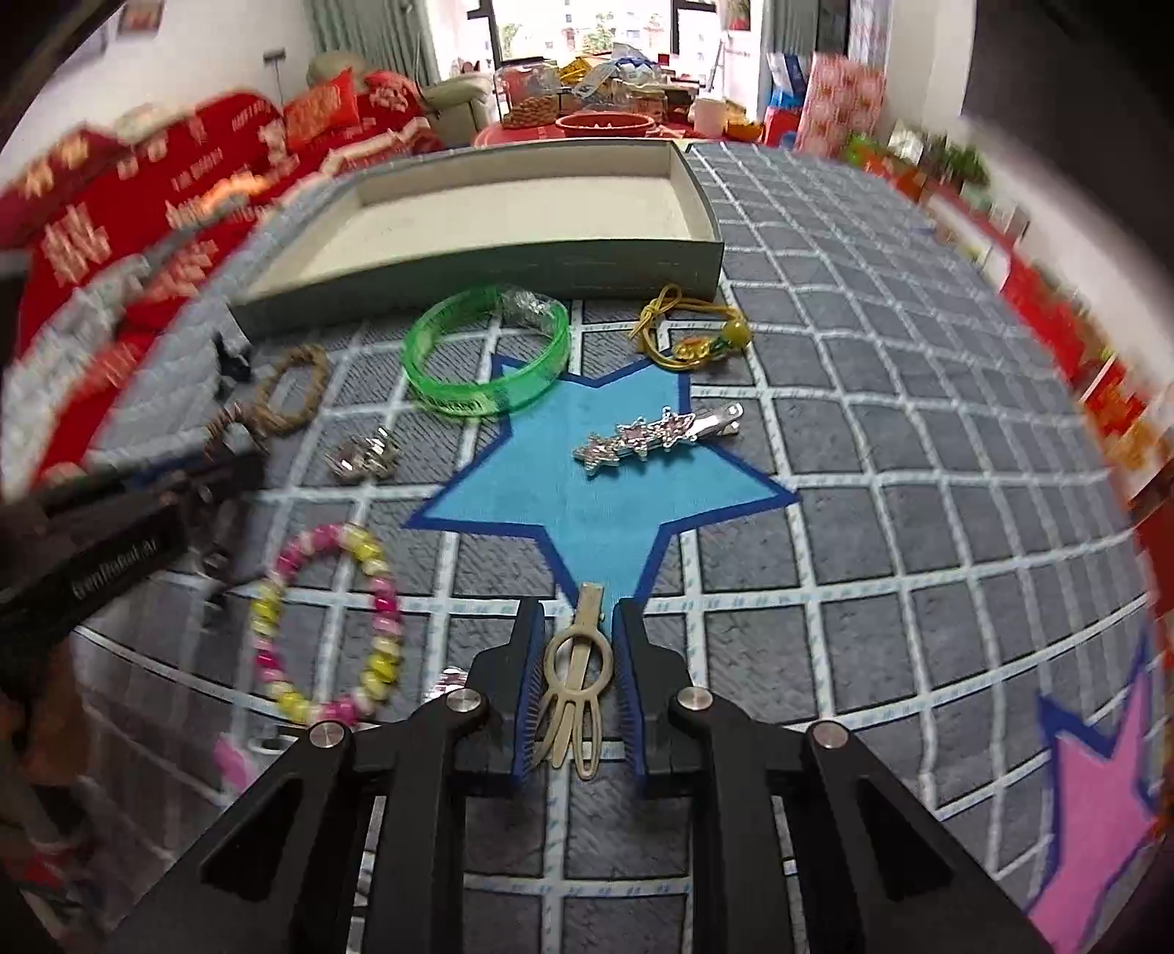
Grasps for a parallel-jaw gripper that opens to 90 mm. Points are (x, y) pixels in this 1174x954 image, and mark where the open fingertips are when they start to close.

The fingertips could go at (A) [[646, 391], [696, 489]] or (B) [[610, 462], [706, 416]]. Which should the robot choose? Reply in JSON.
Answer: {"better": "A", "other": "too_narrow"}

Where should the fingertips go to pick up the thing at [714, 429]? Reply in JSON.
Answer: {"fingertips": [[644, 399], [687, 480]]}

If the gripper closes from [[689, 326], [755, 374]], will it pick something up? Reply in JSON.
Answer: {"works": true}

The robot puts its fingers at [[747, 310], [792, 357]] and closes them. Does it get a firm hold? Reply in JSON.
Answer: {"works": false, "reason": "misses"}

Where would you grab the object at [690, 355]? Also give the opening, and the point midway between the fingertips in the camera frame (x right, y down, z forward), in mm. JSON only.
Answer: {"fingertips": [[691, 326], [739, 375]], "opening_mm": 36, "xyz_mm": [61, -66, 182]}

